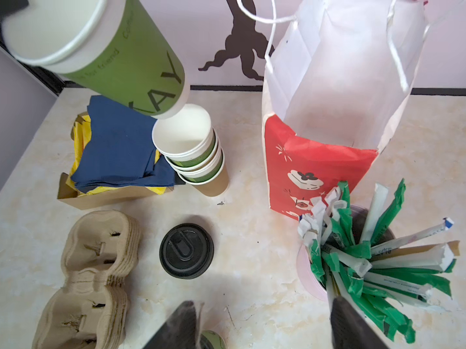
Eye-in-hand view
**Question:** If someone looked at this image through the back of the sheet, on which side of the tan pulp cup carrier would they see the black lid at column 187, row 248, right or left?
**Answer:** left

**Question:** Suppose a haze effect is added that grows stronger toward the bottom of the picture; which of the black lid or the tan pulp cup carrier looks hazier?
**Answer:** the tan pulp cup carrier

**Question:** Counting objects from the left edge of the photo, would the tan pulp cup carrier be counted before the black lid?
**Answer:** yes

